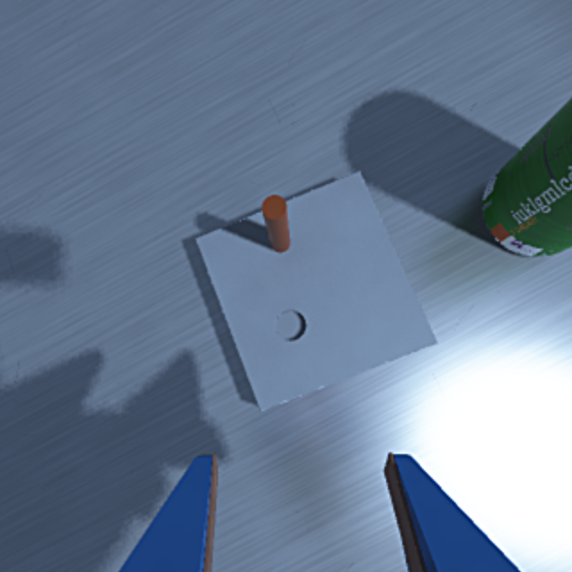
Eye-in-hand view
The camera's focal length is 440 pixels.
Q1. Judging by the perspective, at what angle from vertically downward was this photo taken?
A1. About 11 deg

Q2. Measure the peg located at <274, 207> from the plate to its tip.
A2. About 0.05 m

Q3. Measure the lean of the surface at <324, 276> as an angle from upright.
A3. About 90 deg

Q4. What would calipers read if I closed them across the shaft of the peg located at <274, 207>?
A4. About 0.01 m

